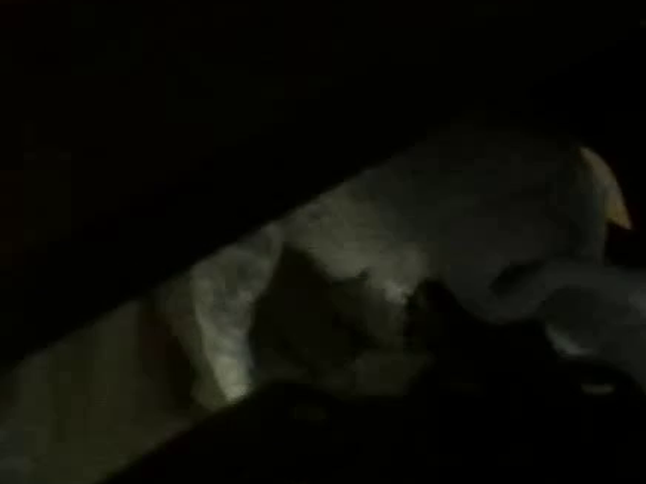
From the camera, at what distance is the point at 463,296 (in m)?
0.158

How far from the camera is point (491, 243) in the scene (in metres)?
0.161

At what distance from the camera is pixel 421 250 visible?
0.537ft

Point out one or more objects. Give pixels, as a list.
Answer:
- light grey towel (483, 204)

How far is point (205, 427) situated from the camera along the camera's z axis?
0.386ft

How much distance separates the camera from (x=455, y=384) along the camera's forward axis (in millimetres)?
129

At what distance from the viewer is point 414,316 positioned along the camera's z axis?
6.02 inches

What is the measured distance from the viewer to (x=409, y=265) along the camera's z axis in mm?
164
